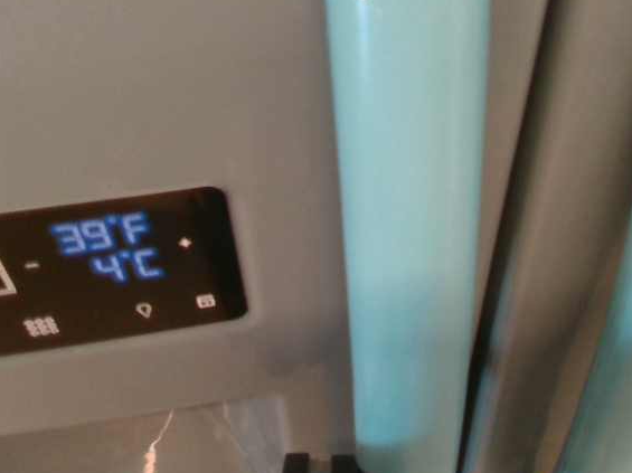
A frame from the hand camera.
Guess how far point (x=451, y=100) is from the lens. Answer: roughly 9.7 cm
Depth-wise, point (x=498, y=431) or point (x=327, y=84): which comes first? Answer: point (x=327, y=84)
Give the depth of point (x=562, y=252) relative to the camera. Answer: roughly 12.7 cm
Tell me which of point (x=519, y=253) and point (x=374, y=130) is more distant from the lens. Answer: point (x=519, y=253)
Point (x=451, y=100) to point (x=519, y=253), how far? Answer: roughly 4.2 cm
From this vantage point, how far off is point (x=519, y=128)? Answer: roughly 11.9 cm
Estimate how far point (x=374, y=130) lies from point (x=327, y=84) in the physical scene. Answer: roughly 2.7 cm
What's the as-the-crow-flies distance from point (x=562, y=252) to point (x=498, y=431)? Answer: roughly 4.7 cm
